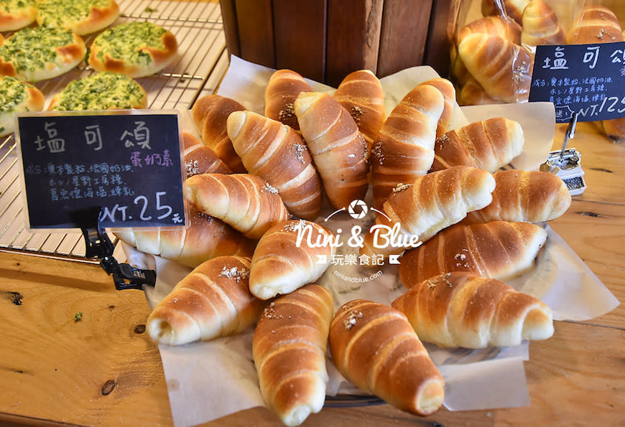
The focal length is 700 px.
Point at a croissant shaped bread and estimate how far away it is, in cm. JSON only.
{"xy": [473, 311], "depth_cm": 48.4}
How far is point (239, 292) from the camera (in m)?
0.522
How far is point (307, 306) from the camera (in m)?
0.509
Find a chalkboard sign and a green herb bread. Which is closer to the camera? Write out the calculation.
Chalkboard sign: at (102, 167), depth ≈ 49.4 cm
Green herb bread: at (100, 94), depth ≈ 78.1 cm
Comparison: 49.4 < 78.1
Answer: chalkboard sign
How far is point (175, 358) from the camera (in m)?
0.497
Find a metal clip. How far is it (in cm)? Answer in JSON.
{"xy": [106, 251], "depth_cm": 51.3}
